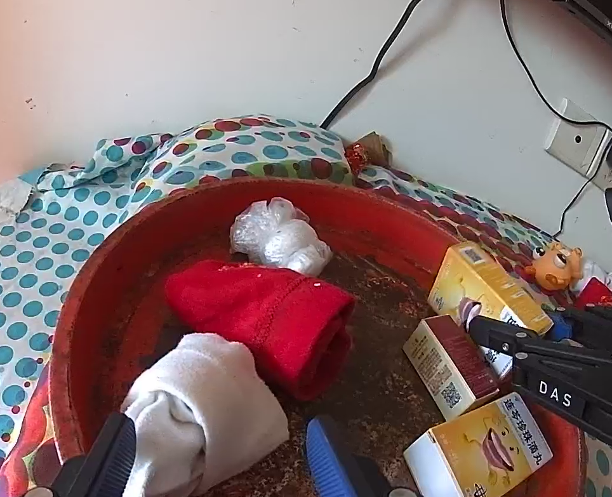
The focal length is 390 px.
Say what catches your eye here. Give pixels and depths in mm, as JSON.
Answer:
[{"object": "rolled red sock", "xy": [271, 323], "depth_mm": 172}, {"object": "red-and-white box", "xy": [449, 367], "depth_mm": 211}, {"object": "rolled white sock", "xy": [201, 418], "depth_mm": 122}, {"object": "yellow box", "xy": [487, 285], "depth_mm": 232}, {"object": "yellow-and-white box", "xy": [480, 456], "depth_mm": 163}, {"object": "round red tray", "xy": [74, 323], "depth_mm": 147}]

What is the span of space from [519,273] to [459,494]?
0.31m

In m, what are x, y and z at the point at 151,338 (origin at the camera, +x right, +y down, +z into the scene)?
(-0.084, 0.049, 0.197)

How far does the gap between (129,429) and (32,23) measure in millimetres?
583

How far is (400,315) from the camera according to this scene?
0.27 meters

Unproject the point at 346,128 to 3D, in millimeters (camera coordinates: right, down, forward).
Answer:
(56, -153, 481)

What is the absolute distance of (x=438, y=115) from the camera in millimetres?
457

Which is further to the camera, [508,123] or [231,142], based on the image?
[508,123]

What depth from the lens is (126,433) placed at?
0.288 feet

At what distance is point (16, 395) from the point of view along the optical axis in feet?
0.87

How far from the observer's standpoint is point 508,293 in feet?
0.75

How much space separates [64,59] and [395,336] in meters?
0.54

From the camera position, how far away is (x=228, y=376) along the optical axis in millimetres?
146

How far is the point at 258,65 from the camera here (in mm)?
441

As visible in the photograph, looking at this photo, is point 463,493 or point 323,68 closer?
point 463,493

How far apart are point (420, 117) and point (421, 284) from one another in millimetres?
251

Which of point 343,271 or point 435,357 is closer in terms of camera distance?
point 435,357

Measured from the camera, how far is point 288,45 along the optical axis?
424 mm
